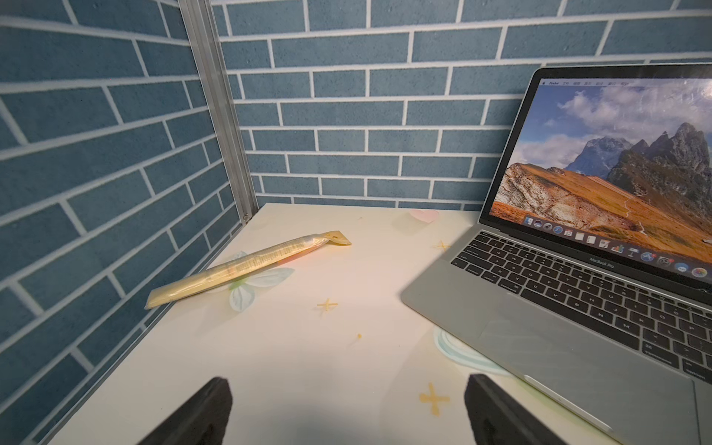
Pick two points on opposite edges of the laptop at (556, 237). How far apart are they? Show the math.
True span: about 35.6 cm
Endpoints: (556, 68), (556, 400)
Span in the image = 400 - 68 = 332 px
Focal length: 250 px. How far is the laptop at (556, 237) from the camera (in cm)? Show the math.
Depth = focal length * true span / span in the image = 250 * 35.6 / 332 = 26.8 cm
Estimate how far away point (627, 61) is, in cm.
33.1
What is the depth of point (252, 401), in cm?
20.6
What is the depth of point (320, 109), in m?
0.436
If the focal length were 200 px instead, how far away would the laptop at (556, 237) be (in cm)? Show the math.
Depth = focal length * true span / span in the image = 200 * 35.6 / 332 = 21.4 cm
